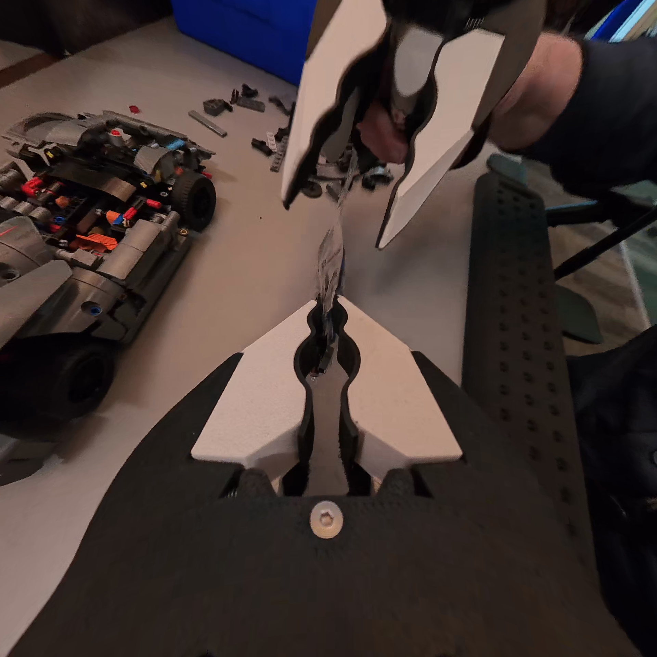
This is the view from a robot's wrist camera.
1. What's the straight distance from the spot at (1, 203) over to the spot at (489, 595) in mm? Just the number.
249
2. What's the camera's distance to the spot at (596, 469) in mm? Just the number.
233
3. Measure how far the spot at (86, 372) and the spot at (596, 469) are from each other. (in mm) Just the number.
383
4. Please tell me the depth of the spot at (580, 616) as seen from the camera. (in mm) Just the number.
42
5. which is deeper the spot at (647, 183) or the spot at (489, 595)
spot at (647, 183)
